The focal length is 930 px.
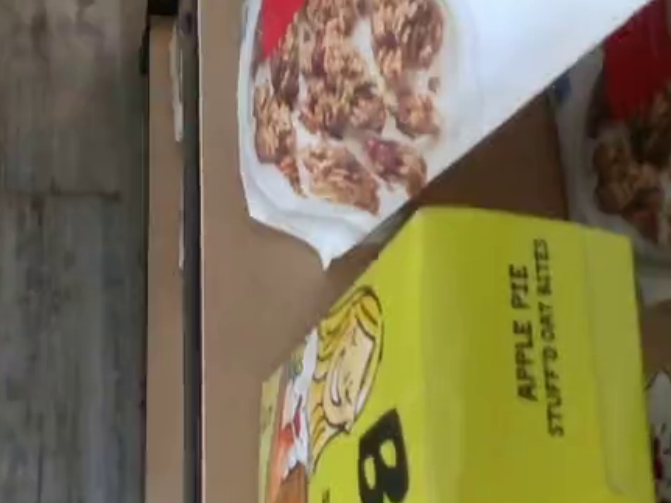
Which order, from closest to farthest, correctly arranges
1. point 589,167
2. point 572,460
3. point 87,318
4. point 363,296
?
point 572,460 → point 363,296 → point 589,167 → point 87,318

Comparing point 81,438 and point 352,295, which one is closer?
point 352,295

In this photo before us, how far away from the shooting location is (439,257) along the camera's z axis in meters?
0.188

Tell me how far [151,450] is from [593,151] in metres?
0.689

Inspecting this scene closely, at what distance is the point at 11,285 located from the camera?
3.453 ft

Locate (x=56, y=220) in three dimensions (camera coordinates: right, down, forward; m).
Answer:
(-0.326, -0.036, 1.095)

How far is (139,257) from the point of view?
1.101 metres

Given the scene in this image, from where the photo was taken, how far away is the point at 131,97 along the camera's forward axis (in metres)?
1.182

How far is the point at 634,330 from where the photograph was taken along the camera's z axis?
192 millimetres

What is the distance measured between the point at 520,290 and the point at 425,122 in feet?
0.271

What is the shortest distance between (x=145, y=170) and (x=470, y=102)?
94.0 cm

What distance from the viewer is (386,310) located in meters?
0.202

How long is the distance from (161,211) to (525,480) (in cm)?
91.2

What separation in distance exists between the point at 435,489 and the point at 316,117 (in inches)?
5.93

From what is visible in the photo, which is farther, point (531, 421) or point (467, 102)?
point (467, 102)

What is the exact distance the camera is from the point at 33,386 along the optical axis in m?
1.013

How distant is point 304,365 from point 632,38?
0.178 m

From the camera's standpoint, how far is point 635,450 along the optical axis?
0.181 m

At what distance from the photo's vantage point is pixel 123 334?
1.060m

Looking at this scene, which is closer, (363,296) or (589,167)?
(363,296)

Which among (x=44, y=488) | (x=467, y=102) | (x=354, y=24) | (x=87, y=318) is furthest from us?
(x=87, y=318)

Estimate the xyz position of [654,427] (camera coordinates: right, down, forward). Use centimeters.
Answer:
(9.6, 5.3, 28.2)

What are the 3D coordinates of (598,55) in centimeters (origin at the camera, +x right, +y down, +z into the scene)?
(9.9, -7.4, 36.3)
